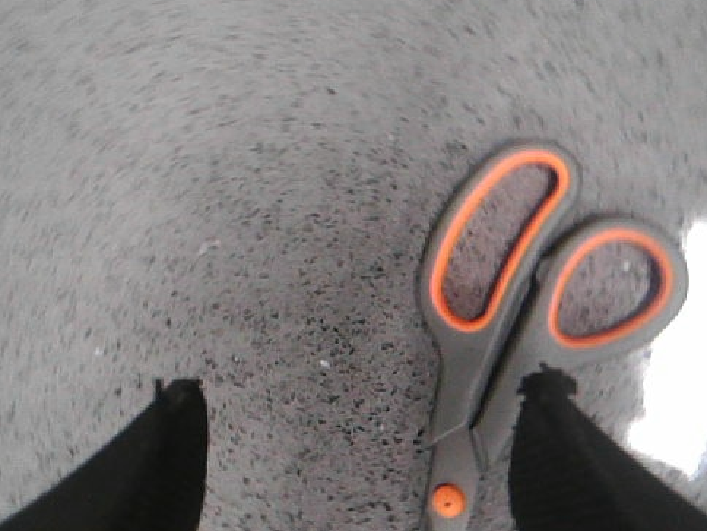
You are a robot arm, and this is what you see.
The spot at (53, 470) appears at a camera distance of 10.8 in.
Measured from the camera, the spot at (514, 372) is 9.2 in away.
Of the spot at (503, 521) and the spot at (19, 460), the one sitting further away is the spot at (19, 460).
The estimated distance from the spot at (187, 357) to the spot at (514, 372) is 4.6 in.
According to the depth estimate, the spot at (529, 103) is 9.7 in from the camera.
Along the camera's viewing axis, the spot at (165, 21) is 10.9 in out.
